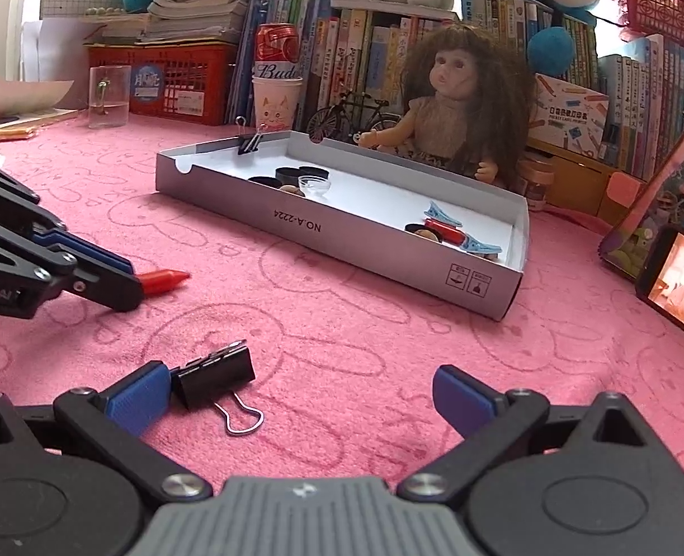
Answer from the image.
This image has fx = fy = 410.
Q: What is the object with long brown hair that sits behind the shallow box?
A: A doll.
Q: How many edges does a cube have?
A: Twelve edges.
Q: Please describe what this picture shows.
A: A robotic gripper with blue pads reaches over a table covered in pink cloth, beside a small black clip, with an open box, a doll and shelves of books behind it.
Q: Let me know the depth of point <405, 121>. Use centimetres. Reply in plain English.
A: From the lens, point <405, 121> is about 54.0 centimetres away.
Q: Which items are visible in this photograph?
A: In view are robotic grippers, binder clips, a shallow box holding small items, a doll, a drink can, a paper cup, a glass, a red basket, a model bicycle and many books.
